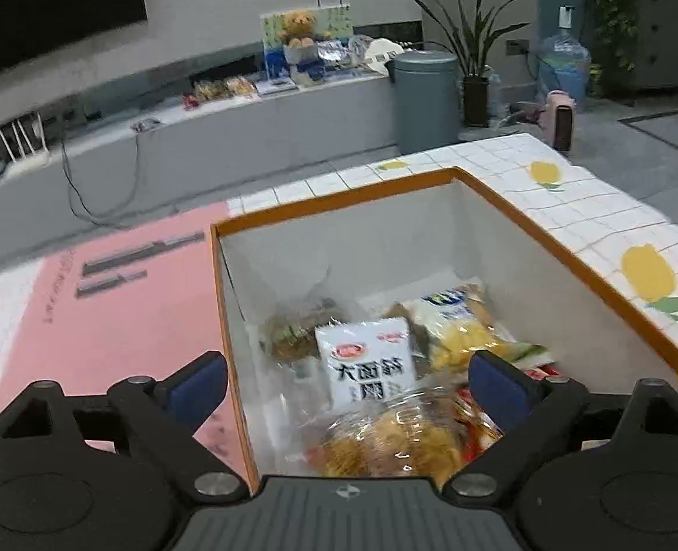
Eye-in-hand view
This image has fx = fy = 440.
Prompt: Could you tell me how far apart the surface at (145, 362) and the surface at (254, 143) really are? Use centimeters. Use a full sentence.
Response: Going straight from the surface at (145, 362) to the surface at (254, 143) covers 133 centimetres.

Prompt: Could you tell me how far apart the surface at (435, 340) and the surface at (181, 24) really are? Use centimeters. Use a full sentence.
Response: Going straight from the surface at (435, 340) to the surface at (181, 24) covers 168 centimetres.

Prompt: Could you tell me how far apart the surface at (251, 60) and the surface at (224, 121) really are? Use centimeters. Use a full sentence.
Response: Going straight from the surface at (251, 60) to the surface at (224, 121) covers 38 centimetres.

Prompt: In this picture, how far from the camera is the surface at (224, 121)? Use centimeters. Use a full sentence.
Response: From where the picture was taken, the surface at (224, 121) is about 147 centimetres away.

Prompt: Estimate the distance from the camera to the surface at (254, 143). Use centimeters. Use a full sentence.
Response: In this image, the depth of the surface at (254, 143) is roughly 156 centimetres.

